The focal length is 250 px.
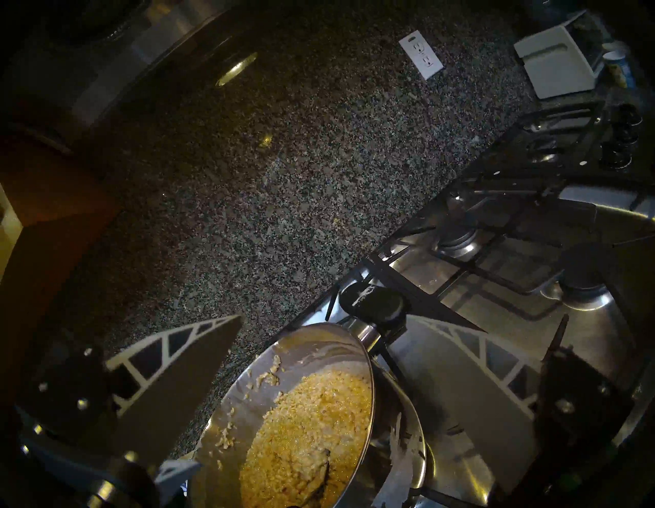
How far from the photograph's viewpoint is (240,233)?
54.8 centimetres

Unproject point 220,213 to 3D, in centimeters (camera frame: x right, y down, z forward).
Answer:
(-22.2, -8.4, 53.0)

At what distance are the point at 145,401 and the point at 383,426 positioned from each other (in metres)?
0.131

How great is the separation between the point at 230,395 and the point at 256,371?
38mm

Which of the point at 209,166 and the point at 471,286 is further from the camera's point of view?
the point at 209,166

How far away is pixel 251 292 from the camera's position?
22.97 inches

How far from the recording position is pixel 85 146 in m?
0.416

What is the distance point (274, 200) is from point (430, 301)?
38.2 centimetres

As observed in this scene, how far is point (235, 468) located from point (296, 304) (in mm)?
403

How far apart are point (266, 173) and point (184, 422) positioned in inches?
20.24

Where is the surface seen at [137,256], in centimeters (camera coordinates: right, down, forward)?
(-41.5, 1.0, 51.6)

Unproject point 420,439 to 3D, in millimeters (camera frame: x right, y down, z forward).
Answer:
(72, 138, 164)

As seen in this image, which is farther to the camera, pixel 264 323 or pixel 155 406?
pixel 264 323

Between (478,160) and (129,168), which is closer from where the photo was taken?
(129,168)

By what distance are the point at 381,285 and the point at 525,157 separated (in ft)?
1.224

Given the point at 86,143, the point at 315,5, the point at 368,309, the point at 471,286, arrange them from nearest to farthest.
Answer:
1. the point at 368,309
2. the point at 471,286
3. the point at 86,143
4. the point at 315,5

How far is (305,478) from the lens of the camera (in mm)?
187

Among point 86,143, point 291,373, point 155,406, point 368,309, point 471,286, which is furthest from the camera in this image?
point 86,143

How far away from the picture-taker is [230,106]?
48.4 cm

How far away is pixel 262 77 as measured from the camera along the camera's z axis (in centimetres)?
48.1

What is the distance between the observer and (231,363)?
61.6cm

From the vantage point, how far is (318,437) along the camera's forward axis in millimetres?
212

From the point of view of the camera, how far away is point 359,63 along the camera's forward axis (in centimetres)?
50.8
